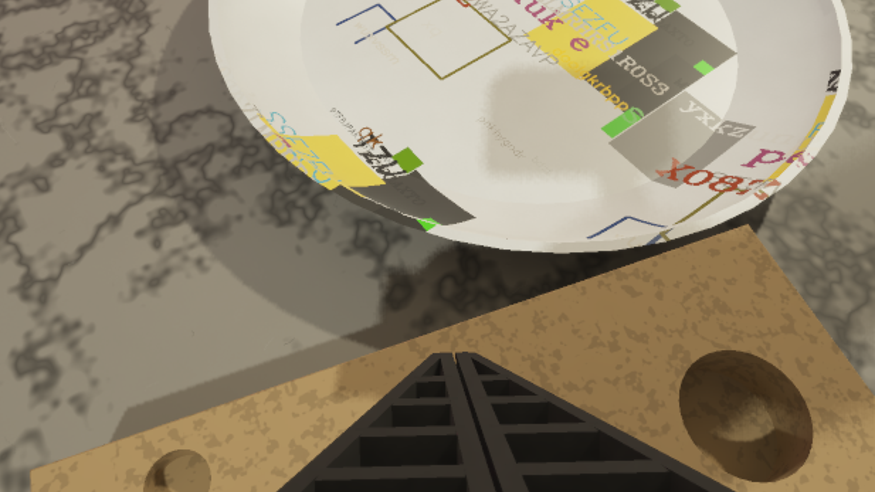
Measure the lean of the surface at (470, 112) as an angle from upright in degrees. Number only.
90
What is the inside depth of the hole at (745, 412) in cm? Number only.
1.8
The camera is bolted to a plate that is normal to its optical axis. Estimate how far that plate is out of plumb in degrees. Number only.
61
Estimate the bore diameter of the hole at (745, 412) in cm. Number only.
3.4
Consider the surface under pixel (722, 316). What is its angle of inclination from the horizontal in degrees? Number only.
0
